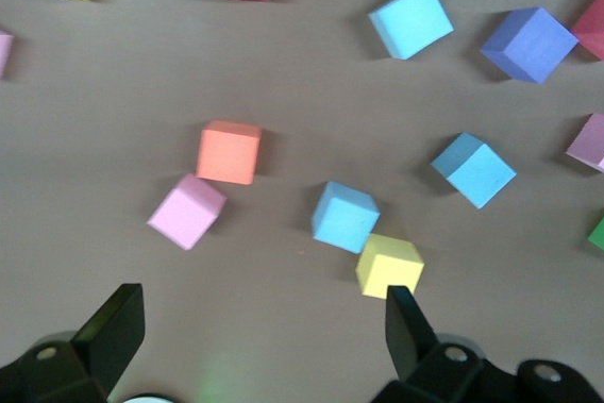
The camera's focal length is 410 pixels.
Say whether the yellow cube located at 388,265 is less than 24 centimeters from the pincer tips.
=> No
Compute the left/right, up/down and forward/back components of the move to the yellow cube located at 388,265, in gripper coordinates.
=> Right by 13.5 centimeters, down by 11.3 centimeters, forward by 35.1 centimeters
